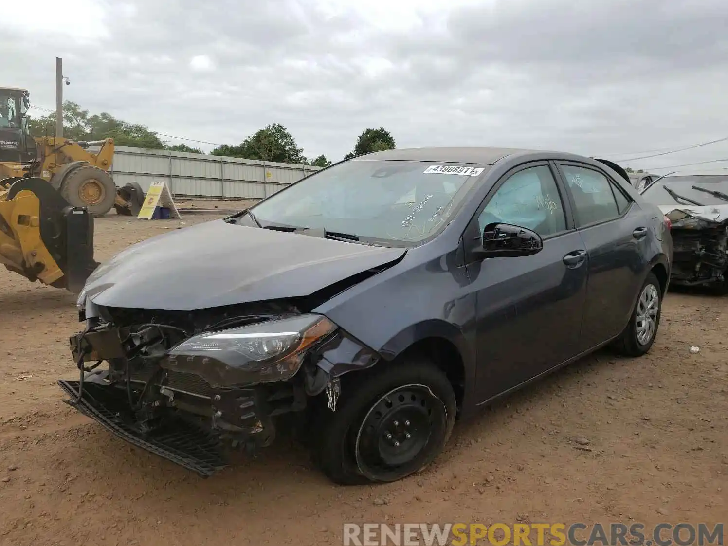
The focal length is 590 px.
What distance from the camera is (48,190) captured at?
6.22m

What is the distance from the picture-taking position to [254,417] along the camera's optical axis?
7.83ft

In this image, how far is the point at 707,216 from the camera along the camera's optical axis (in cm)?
742

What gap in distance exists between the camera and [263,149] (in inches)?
1528

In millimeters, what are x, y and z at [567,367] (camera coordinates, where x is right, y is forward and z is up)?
(1653, 4802, -769)

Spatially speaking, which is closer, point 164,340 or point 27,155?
point 164,340

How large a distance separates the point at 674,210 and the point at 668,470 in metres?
5.57

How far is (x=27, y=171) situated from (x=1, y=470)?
14.0 m

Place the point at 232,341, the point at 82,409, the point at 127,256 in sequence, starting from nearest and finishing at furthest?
1. the point at 232,341
2. the point at 82,409
3. the point at 127,256

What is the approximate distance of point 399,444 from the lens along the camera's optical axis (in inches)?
114

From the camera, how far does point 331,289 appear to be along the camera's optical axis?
259 centimetres

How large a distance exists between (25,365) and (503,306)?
12.1ft

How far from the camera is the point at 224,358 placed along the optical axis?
231cm

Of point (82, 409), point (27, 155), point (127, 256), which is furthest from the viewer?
point (27, 155)

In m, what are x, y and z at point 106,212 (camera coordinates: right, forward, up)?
(-7.04, 15.97, 1.64)

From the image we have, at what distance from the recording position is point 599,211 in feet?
14.1

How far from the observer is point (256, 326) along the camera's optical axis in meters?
2.42

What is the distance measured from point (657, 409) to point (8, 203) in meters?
6.21

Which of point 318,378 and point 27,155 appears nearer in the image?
point 318,378

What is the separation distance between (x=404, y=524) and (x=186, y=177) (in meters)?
25.7

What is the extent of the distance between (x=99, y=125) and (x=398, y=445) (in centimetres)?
6439

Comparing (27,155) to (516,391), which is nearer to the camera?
(516,391)

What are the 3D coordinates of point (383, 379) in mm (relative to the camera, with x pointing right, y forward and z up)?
(88, 2685, -486)
